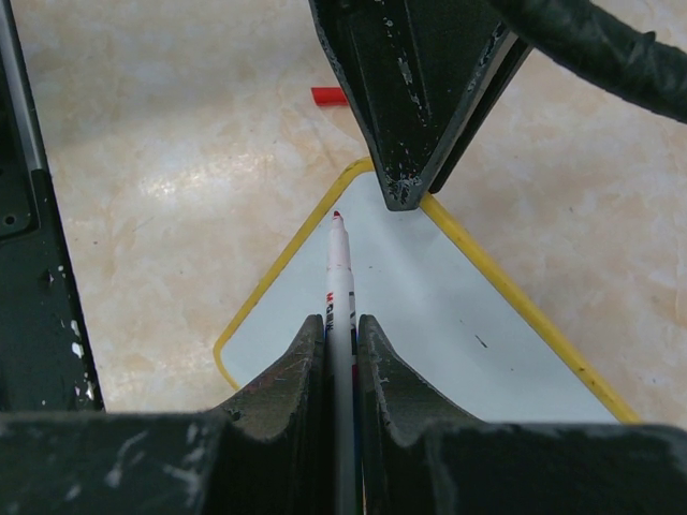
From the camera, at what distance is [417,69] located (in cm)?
14.2

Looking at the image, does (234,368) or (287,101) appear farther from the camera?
(287,101)

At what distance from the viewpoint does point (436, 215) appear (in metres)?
0.19

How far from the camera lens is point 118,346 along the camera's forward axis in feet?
1.15

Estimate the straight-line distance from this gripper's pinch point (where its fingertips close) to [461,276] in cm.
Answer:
6.5

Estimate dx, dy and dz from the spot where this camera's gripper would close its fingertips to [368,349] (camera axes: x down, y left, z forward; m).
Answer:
(0.000, -0.005, -0.042)

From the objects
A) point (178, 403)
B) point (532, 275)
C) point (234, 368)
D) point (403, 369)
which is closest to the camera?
point (403, 369)

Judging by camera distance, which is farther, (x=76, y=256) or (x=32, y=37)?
(x=32, y=37)

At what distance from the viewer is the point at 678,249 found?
38.1 centimetres

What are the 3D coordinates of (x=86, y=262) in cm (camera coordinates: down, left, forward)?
(0.4, 19.7, 36.1)

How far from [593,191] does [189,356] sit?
35.5cm

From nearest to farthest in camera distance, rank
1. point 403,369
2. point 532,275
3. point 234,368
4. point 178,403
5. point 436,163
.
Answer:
1. point 403,369
2. point 436,163
3. point 234,368
4. point 178,403
5. point 532,275

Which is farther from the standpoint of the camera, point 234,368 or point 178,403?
point 178,403

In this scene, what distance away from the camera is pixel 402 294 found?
0.690 feet

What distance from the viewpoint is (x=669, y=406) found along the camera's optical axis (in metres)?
0.36

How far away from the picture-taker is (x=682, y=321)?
370 mm

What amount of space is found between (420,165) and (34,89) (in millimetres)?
375

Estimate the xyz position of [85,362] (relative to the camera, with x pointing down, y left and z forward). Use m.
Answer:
(0.078, 0.191, 0.347)

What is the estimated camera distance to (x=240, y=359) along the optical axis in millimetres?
299

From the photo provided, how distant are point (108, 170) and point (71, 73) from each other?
9.2cm

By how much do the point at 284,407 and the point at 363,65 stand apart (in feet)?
0.39

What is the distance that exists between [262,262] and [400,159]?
225 mm

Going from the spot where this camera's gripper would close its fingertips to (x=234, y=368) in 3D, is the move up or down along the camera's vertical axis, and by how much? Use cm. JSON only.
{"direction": "down", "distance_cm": 5.2}

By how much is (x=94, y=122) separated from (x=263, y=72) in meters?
0.14

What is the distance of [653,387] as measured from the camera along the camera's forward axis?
36.0 centimetres

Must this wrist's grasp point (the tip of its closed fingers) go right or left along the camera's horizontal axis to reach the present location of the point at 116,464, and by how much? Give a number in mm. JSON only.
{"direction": "left", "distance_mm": 16}

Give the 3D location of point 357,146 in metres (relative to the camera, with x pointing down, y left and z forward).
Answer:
(-0.092, -0.012, 0.386)
